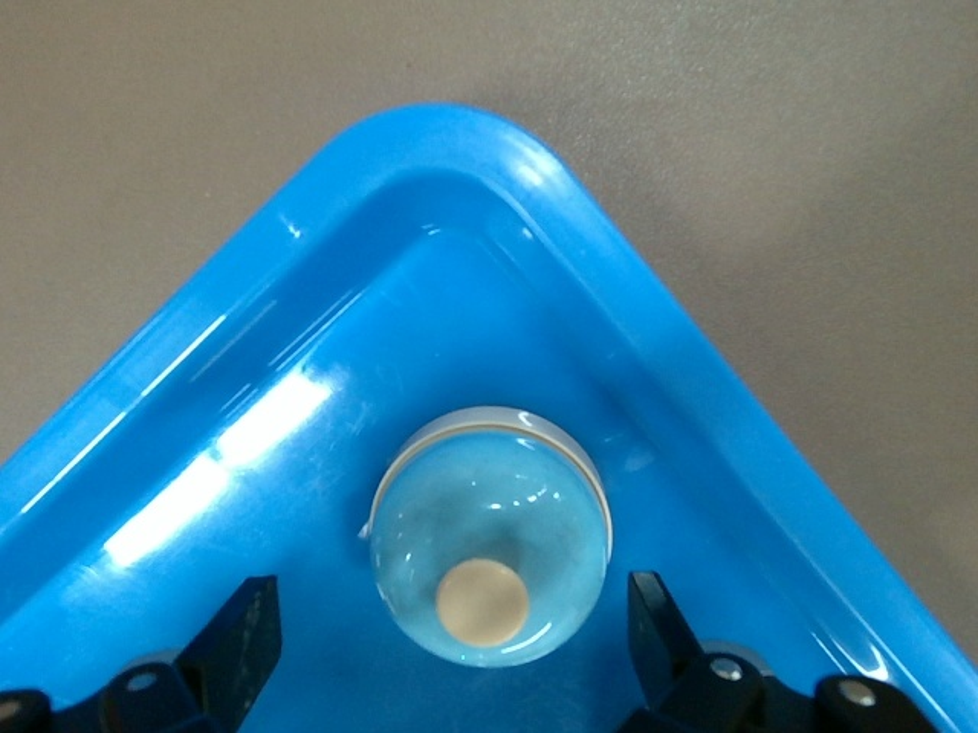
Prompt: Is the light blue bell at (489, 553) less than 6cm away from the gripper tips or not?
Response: yes

